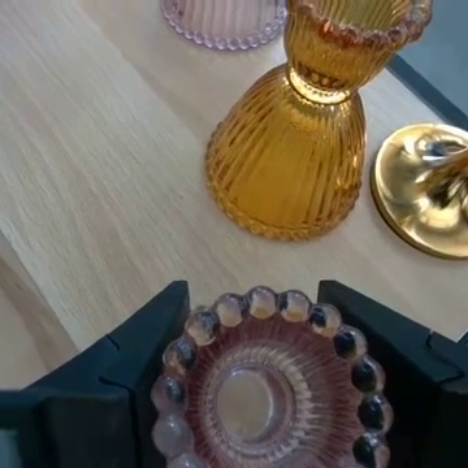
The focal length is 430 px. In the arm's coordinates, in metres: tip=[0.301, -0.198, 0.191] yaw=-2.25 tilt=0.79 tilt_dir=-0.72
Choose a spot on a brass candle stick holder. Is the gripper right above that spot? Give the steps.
Brass candle stick holder: at (446, 193)
Spot straight below the gripper: (244, 340)
Error right in the image ≈ 0.084 m
Error up in the image ≈ 0.059 m
Image right, in the arm's axes = (cos(yaw), sin(yaw)) = (cos(-2.25), sin(-2.25)) = (-0.628, -0.778)
Image up, in the arm's axes = (-sin(yaw), cos(yaw)) = (0.778, -0.628)
Move = error right × image right + error up × image up = 0.084 × (-0.628, -0.778) + 0.059 × (0.778, -0.628) = (-0.007, -0.102) m
Goal = tip + move = (0.301, -0.198) + (-0.007, -0.102) = (0.294, -0.300) m
Length of the move = √((-0.007)² + (-0.102)²) = 0.102 m
Lined up (within 0.02 m)? 0.102 ≥ 0.02, so no
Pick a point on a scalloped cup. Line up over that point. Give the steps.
Scalloped cup: at (269, 401)
Spot straight below the gripper: (244, 340)
Error right in the image ≈ -0.005 m, after correcting for the viewing angle (in raw pixels, the point is right of the landing spot)
Error up in the image ≈ -0.026 m
Image right, in the arm's axes = (cos(yaw), sin(yaw)) = (cos(-2.25), sin(-2.25)) = (-0.628, -0.778)
Image up, in the arm's axes = (-sin(yaw), cos(yaw)) = (0.778, -0.628)
Move = error right × image right + error up × image up = -0.005 × (-0.628, -0.778) + (-0.026) × (0.778, -0.628) = (-0.017, 0.020) m
Goal = tip + move = (0.301, -0.198) + (-0.017, 0.020) = (0.284, -0.178) m
Length of the move = √((-0.017)² + 0.020²) = 0.026 m
Lined up already (within 0.02 m)? 0.026 ≥ 0.02, so no
